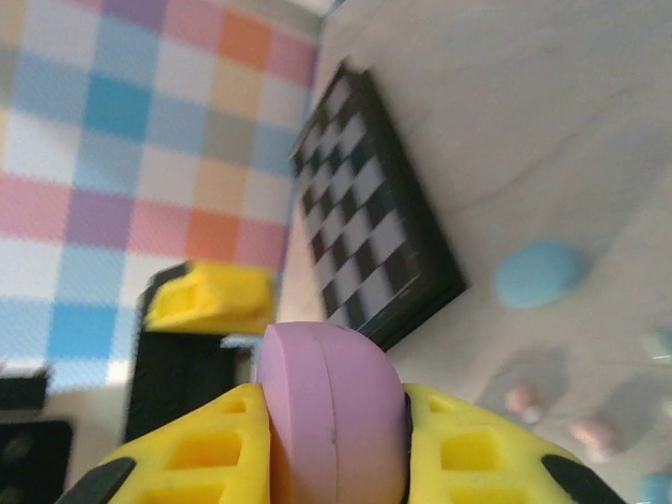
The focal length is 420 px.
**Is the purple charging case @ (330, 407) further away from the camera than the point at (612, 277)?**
no

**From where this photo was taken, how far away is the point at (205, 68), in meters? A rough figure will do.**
0.70 meters

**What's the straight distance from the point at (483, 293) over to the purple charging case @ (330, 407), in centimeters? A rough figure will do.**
31 centimeters

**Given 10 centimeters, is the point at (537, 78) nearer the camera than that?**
no

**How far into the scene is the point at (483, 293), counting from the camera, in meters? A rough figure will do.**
0.36 meters

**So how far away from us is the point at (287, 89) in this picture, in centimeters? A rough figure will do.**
78 centimeters

